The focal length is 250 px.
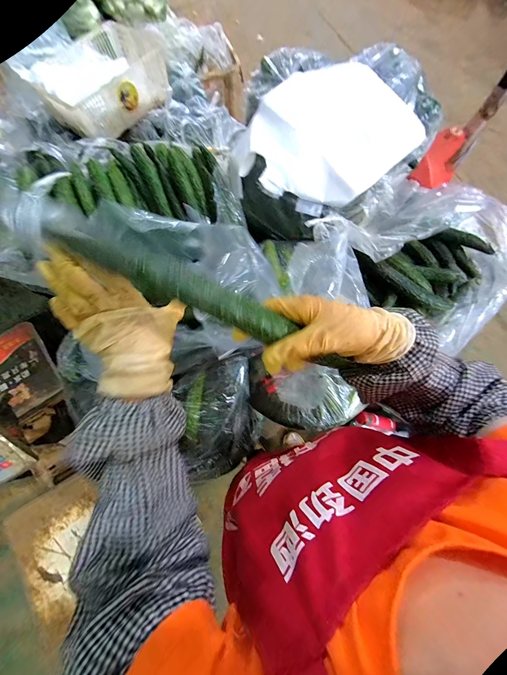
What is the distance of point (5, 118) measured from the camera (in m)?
1.301

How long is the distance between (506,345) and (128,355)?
198.0cm

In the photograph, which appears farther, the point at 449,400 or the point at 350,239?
the point at 350,239

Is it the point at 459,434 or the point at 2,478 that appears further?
the point at 2,478

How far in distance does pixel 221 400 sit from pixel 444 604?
46.2 centimetres

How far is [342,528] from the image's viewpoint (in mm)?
201

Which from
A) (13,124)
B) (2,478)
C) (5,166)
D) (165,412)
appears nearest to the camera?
(165,412)

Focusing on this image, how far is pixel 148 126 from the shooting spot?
44.63 inches

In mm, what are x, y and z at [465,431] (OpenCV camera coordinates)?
(228, 101, 271)

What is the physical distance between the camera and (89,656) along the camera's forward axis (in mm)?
169

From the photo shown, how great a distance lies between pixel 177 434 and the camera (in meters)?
0.248

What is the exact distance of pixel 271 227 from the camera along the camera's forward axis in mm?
715

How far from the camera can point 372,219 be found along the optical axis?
1.964 ft

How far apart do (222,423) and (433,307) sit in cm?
57.3

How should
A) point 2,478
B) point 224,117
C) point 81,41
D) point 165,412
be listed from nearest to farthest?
point 165,412 < point 2,478 < point 224,117 < point 81,41

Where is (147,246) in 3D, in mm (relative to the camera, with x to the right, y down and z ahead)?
(-140, -120, 333)

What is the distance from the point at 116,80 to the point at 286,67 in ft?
2.209

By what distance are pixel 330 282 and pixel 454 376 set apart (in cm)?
25.3

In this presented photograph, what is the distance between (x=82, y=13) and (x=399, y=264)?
2.554 meters

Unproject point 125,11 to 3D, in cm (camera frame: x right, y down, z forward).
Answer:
(-84.7, -215.3, 166.0)

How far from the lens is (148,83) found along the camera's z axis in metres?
1.068

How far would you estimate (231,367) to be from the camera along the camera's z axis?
58.6 centimetres

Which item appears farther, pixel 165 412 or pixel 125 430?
pixel 165 412
